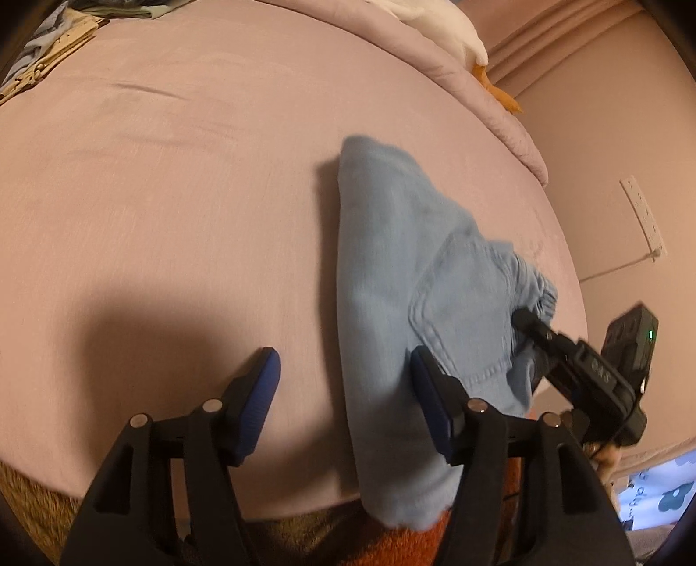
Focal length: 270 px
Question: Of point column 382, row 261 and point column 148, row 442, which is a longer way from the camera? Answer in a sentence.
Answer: Between point column 382, row 261 and point column 148, row 442, the more distant from the lens is point column 382, row 261.

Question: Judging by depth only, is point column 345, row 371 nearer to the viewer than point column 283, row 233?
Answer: Yes.

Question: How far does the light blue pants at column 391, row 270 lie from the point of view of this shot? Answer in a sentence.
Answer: The distance between the lens and the light blue pants at column 391, row 270 is 12.8 cm.

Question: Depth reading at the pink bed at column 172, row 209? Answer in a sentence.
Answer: The pink bed at column 172, row 209 has a depth from the camera of 11.1 cm.

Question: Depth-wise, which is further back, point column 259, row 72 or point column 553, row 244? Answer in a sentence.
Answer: Of the two, point column 259, row 72 and point column 553, row 244, the farther is point column 553, row 244.

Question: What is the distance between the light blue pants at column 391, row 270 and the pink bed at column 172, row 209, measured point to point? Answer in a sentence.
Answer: Measured point to point, the light blue pants at column 391, row 270 and the pink bed at column 172, row 209 are 11.6 cm apart.

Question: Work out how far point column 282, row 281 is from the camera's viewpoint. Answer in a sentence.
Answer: The distance from the camera to point column 282, row 281 comes out to 13.2 cm.

